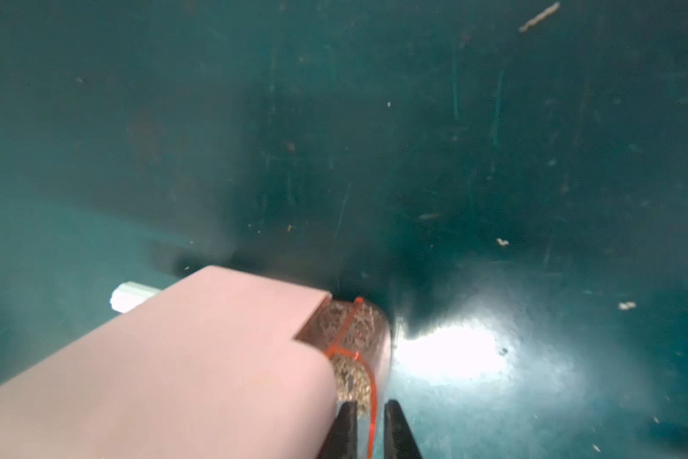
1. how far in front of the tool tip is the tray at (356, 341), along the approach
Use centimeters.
1
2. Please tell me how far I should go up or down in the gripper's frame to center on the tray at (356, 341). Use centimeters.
2 up
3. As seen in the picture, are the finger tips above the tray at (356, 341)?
no
